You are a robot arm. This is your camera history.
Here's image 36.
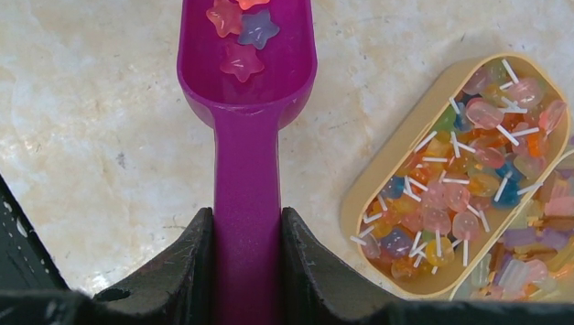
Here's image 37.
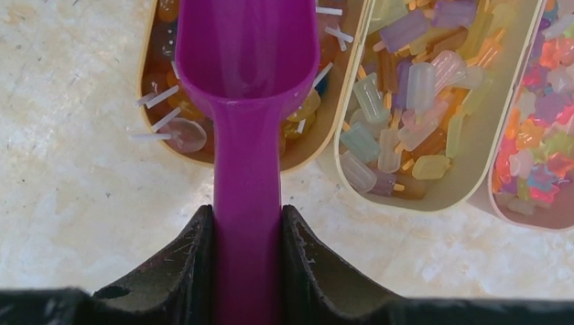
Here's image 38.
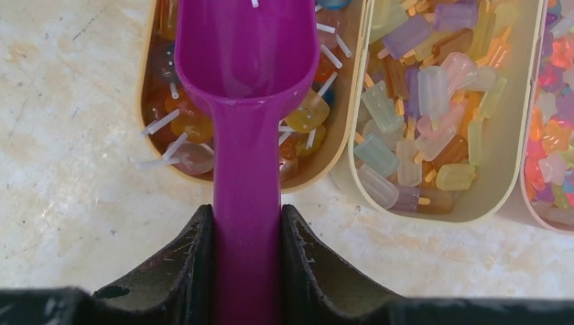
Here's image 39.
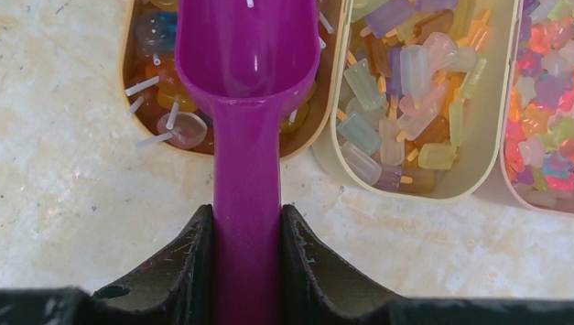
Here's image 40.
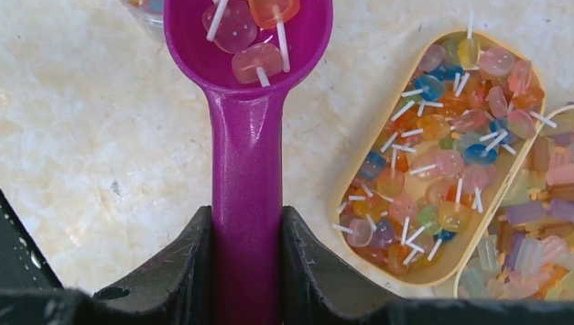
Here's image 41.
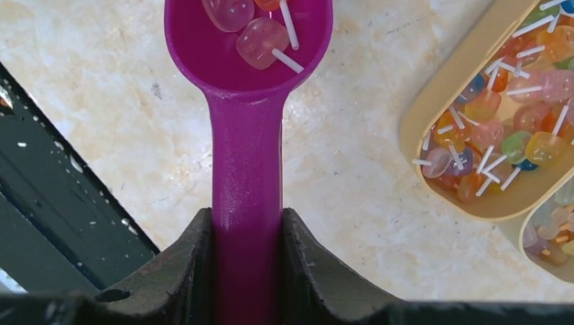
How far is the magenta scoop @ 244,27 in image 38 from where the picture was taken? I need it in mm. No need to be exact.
185
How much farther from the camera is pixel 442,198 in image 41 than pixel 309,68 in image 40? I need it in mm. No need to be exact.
142
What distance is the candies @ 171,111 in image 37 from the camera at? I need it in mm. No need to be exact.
190
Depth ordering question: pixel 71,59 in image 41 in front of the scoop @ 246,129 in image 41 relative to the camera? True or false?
false
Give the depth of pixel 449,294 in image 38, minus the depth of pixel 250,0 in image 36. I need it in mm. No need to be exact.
82
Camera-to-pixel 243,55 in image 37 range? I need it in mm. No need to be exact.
182
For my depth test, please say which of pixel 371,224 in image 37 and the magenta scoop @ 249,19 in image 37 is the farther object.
pixel 371,224 in image 37
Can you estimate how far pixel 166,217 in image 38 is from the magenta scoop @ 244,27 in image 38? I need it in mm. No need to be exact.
110
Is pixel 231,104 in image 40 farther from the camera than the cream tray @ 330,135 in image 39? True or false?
false
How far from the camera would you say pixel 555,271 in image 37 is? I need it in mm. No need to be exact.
342
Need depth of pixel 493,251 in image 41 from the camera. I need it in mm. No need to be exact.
347
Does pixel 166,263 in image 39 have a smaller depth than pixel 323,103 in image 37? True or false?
true
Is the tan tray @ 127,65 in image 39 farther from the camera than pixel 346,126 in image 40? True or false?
false
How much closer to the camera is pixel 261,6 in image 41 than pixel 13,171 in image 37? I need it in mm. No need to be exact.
69
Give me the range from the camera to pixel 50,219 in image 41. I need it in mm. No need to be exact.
299
